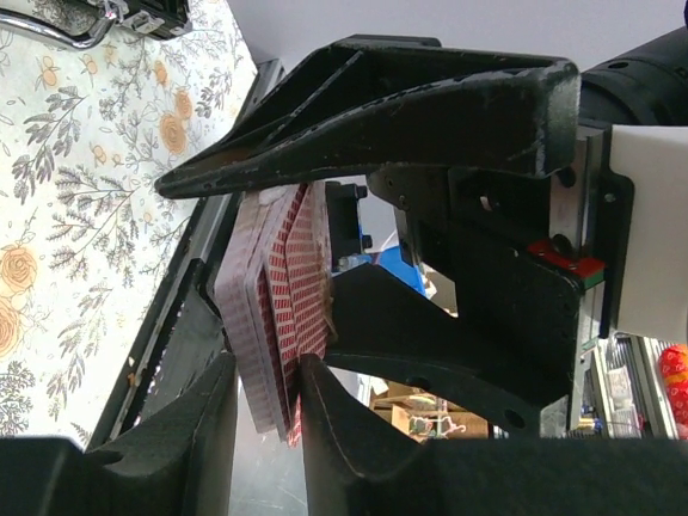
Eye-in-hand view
depth to the floral cloth at pixel (44, 130): 14 inches
the floral cloth at pixel (44, 130) lateral offset from jaws: left: 6 inches
